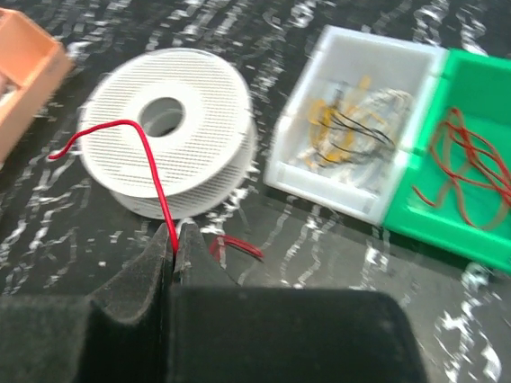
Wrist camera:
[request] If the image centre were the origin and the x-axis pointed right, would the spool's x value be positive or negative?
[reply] negative
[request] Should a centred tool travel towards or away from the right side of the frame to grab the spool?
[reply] away from
